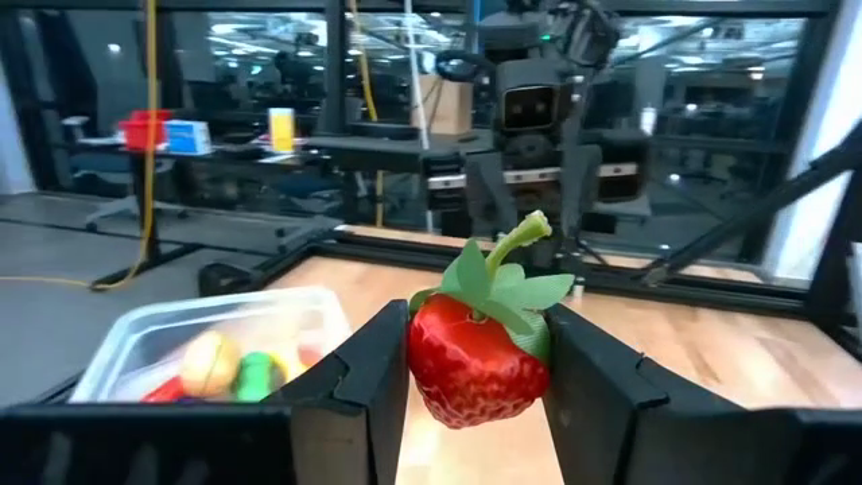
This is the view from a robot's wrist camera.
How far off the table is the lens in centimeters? It's 25.9 centimetres up.
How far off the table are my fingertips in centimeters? The drop is 20.4 centimetres.
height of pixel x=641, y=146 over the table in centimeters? Its height is 22.5 centimetres.
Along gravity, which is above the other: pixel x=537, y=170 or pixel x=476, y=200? Pixel x=537, y=170 is higher.
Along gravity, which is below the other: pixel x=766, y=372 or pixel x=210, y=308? It's pixel x=766, y=372.
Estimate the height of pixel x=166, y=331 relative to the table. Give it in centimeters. It's 5.4 centimetres up.
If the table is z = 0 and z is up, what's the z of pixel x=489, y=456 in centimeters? Its height is 0.0 centimetres.
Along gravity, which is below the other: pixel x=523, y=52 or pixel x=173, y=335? Pixel x=173, y=335 is lower.
